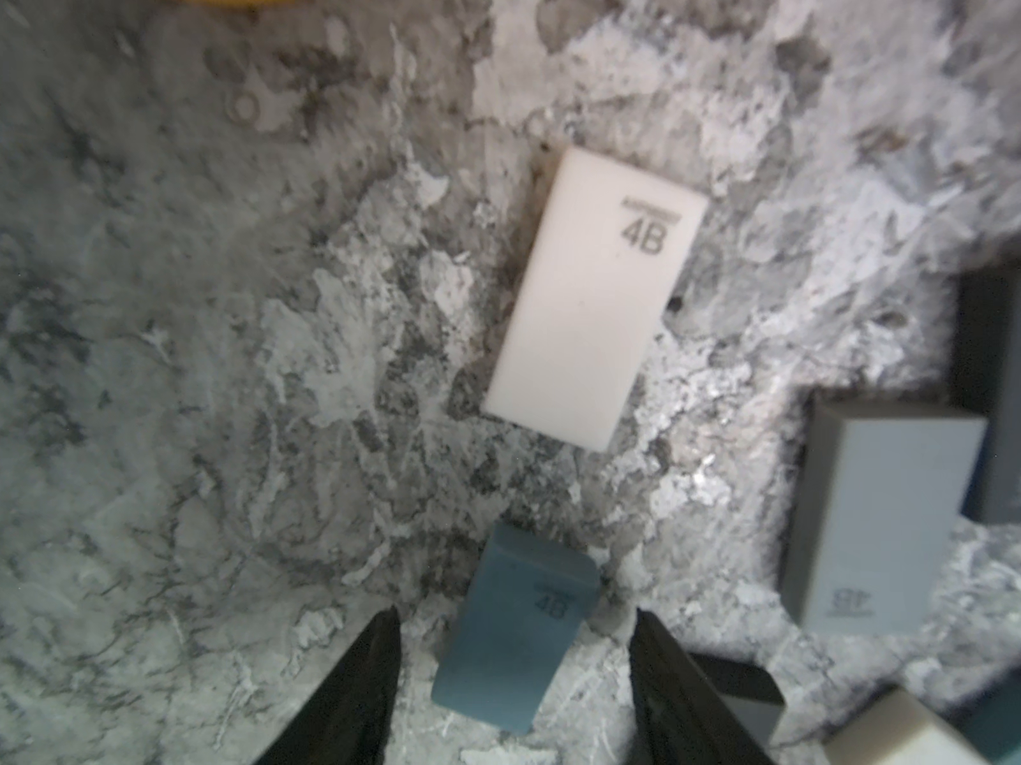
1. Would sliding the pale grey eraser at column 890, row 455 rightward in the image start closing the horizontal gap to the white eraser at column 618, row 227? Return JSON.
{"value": "no"}
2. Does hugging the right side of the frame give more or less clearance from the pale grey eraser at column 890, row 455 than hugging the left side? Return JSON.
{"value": "less"}
